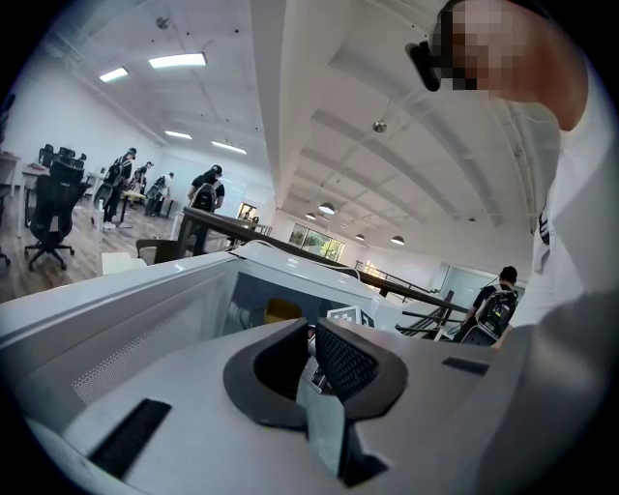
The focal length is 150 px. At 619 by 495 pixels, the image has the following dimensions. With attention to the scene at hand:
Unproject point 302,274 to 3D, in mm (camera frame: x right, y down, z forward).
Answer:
(-22, 65, 341)

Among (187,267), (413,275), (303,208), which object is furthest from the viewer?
(303,208)

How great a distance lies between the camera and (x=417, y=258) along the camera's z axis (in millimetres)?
5283

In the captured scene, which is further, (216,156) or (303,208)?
(303,208)

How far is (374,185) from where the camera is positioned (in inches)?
181.61

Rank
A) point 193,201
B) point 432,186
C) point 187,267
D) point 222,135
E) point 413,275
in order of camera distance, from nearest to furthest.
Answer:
point 187,267
point 193,201
point 432,186
point 222,135
point 413,275

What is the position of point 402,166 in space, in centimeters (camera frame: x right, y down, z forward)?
(234.3, -205.7, 313.3)

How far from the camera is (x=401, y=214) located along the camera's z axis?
5.492 m

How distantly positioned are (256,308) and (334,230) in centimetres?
615.6

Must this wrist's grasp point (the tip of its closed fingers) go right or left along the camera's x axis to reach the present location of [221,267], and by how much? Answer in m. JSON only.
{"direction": "left", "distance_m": 0.156}

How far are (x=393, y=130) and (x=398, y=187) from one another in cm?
227.0

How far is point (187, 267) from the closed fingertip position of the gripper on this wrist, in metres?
0.164

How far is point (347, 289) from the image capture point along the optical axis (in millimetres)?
360

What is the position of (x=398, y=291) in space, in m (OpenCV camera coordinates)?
(0.771, 0.396, 1.152)

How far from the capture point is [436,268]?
179.71 inches

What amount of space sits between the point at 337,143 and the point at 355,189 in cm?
209.9

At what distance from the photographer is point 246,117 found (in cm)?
312.0

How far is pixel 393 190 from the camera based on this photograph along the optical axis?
14.797ft

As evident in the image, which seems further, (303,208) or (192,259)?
(303,208)

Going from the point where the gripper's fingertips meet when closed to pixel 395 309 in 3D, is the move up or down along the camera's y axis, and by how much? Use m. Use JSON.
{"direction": "down", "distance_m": 0.114}

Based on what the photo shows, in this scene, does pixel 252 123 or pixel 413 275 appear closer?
pixel 252 123

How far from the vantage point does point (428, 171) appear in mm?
2823

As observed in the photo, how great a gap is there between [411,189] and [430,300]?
3.939m

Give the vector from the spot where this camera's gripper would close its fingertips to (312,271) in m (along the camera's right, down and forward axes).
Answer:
(-0.004, 0.019, 0.316)

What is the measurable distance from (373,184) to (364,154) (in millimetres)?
1477

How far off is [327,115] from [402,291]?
3593mm

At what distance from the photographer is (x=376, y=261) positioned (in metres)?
6.521
